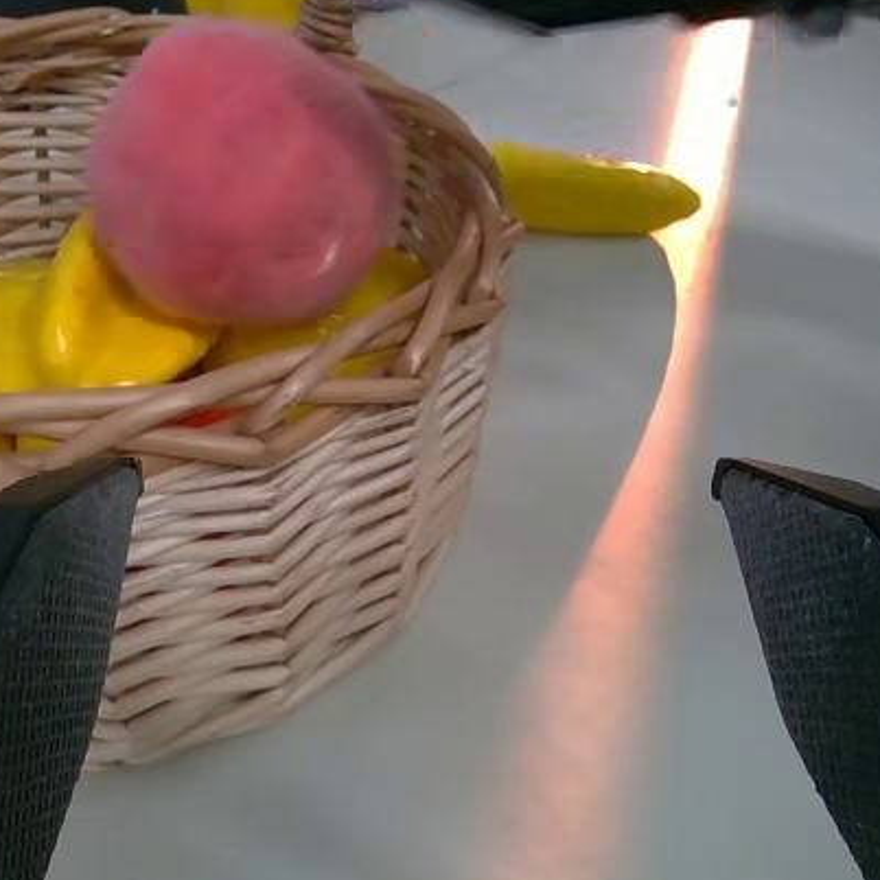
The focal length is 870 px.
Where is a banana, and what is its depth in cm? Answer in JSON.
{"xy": [592, 189], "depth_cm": 38.2}
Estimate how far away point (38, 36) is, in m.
0.258
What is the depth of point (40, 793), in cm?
7.4
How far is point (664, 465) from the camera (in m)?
0.276
